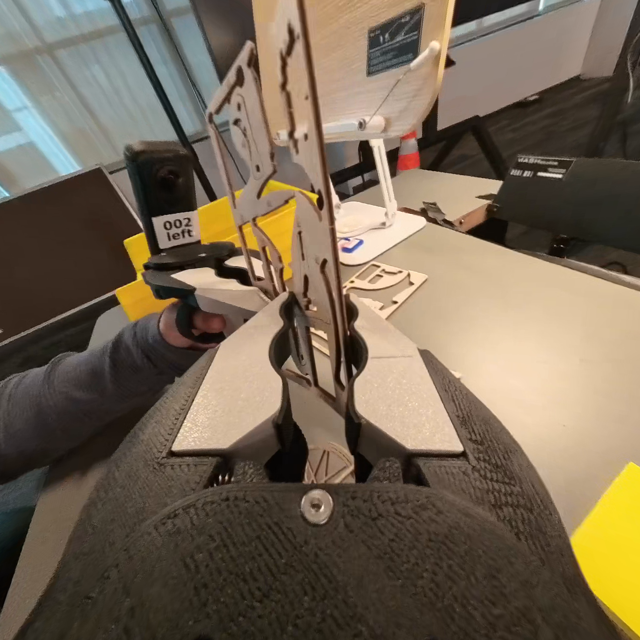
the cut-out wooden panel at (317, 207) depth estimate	106mm.
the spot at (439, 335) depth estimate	273mm.
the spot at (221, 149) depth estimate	150mm.
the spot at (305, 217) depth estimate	113mm.
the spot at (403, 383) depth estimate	81mm.
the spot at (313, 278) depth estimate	123mm.
